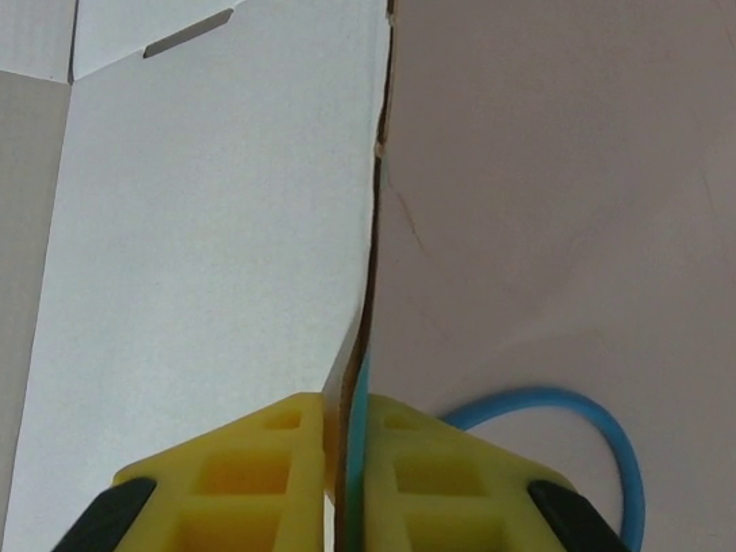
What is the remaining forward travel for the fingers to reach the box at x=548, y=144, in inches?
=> roughly 7.6 inches
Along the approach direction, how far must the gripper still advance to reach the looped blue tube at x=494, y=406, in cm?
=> roughly 10.7 centimeters
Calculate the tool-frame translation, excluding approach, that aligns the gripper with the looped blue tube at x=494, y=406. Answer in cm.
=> 6.8 centimeters right, 10.2 centimeters down
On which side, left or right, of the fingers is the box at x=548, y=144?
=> right
